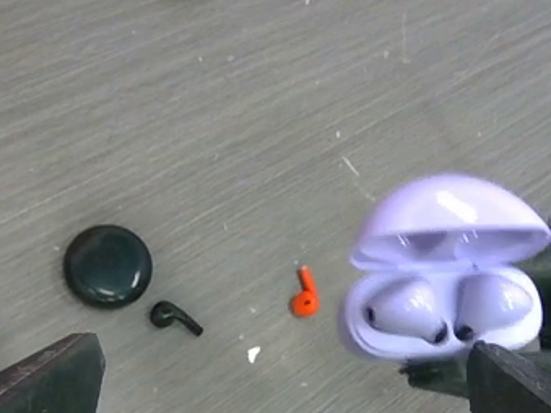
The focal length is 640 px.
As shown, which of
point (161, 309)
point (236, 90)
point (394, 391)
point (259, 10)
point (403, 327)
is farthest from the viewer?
point (259, 10)

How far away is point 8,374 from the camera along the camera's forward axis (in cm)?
11.2

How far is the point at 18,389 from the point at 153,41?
36.1 cm

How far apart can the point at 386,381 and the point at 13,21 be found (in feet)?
1.065

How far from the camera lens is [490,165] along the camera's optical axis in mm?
498

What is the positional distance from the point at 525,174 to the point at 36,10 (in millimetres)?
373

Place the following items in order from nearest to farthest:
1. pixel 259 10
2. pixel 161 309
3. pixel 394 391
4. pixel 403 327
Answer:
pixel 403 327
pixel 161 309
pixel 394 391
pixel 259 10

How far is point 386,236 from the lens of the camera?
0.136 m

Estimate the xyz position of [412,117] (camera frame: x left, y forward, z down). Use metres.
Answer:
(-0.103, 0.488, -0.066)

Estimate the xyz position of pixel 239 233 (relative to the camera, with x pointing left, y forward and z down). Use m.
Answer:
(0.022, 0.408, 0.018)

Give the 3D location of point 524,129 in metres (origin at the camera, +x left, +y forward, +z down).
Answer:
(-0.203, 0.524, -0.062)

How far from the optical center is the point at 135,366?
1.173 ft

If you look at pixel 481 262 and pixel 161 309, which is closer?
pixel 481 262

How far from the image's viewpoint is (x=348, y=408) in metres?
0.390

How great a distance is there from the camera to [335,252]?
0.426m

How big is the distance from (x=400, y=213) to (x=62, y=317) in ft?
0.882

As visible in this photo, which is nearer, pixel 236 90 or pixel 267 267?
pixel 267 267

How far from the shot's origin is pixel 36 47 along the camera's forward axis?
40.7 centimetres

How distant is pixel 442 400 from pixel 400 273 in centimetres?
30.6

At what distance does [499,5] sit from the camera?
56.4cm

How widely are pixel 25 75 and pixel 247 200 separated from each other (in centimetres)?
15.4

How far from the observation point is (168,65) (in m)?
0.433

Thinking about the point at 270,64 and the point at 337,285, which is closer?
the point at 337,285
